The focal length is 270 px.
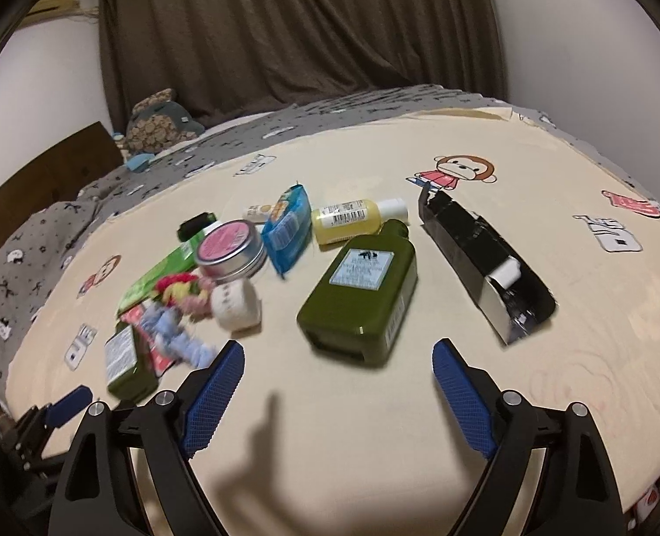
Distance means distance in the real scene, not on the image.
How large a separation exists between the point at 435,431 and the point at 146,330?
0.666 feet

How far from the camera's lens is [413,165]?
1.040ft

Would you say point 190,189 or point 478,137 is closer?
point 478,137

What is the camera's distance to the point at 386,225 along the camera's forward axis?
19.3cm

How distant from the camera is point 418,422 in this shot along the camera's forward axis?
111 mm

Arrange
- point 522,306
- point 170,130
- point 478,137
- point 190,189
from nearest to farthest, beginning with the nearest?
point 522,306 < point 478,137 < point 190,189 < point 170,130

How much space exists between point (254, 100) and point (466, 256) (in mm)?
1598

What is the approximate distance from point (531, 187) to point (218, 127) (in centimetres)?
159.0

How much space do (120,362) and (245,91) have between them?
1.607 meters

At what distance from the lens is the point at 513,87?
3.640ft

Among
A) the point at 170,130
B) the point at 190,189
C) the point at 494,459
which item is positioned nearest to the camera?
the point at 494,459

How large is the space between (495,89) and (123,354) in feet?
6.380

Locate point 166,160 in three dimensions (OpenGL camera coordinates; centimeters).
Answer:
(-77.4, 51.1, -103.1)

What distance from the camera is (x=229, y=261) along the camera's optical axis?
214 mm

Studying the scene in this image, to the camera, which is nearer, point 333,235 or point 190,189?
point 333,235

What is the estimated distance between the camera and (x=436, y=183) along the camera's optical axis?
272 mm

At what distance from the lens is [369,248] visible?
0.165 metres

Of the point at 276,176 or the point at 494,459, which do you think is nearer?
the point at 494,459

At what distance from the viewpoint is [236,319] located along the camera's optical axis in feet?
0.556

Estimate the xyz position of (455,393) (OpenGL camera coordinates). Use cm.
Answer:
(4.6, -4.6, -8.3)

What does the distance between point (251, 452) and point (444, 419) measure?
0.334ft

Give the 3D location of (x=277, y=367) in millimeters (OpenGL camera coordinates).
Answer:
(-32, -61, -155)

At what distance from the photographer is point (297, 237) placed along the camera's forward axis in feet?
0.741
